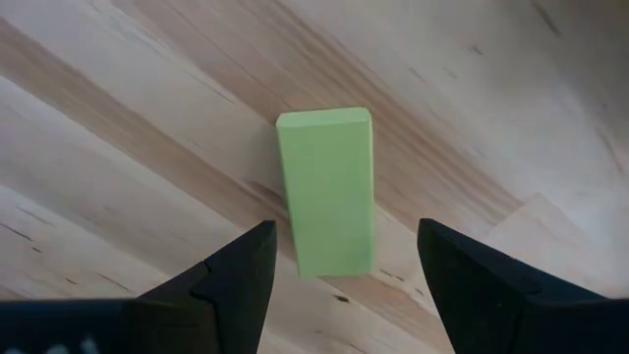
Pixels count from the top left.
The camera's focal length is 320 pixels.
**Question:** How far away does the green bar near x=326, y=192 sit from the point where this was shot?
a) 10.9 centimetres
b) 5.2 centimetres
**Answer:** a)

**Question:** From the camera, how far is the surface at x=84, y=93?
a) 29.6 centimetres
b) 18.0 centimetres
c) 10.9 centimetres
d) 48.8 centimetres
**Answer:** c)

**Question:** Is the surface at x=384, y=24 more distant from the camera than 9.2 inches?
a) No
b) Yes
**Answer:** a)

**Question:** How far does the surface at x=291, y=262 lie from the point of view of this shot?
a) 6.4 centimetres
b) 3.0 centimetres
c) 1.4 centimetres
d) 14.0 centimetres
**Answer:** d)

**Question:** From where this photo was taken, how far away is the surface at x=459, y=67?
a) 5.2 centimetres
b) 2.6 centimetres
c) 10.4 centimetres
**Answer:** c)

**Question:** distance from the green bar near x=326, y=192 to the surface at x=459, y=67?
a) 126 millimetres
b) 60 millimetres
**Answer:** b)

